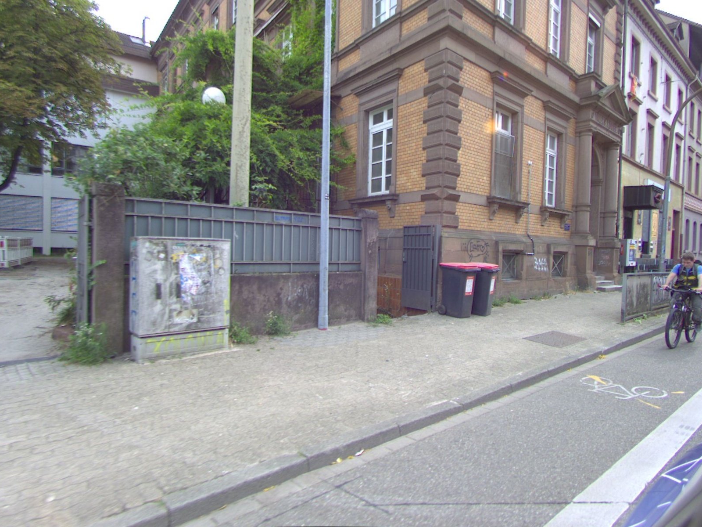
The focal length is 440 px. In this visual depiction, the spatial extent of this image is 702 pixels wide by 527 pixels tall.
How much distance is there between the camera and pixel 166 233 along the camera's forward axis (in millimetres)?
5453

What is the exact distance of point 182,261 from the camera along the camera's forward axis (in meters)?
5.09

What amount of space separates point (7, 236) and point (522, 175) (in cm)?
1601

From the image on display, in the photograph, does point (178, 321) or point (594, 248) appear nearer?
point (178, 321)

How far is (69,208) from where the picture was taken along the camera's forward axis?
2957cm

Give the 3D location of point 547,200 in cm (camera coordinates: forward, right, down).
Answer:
(1320, 579, -180)

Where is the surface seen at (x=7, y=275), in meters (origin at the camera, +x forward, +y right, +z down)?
(11.08, -9.13, 0.32)

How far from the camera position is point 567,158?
46.3 ft

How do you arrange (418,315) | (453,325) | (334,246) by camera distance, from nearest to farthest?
(334,246)
(453,325)
(418,315)

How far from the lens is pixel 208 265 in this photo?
529cm

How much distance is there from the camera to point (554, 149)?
13.9 metres

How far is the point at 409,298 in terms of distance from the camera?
32.7 feet

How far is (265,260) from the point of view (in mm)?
6474

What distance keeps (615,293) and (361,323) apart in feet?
32.5

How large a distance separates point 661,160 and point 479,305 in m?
18.1

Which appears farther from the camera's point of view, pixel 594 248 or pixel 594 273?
pixel 594 248

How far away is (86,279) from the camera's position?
4815 millimetres

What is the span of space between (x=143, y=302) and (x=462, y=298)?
6162mm

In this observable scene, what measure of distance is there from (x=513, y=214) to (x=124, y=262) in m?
9.95

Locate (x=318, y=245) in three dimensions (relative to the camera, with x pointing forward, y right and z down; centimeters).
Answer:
(715, -54, -28)

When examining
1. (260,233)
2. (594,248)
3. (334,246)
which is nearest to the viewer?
(260,233)

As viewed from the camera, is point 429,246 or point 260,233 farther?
point 429,246

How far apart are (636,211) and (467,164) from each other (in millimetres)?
12949
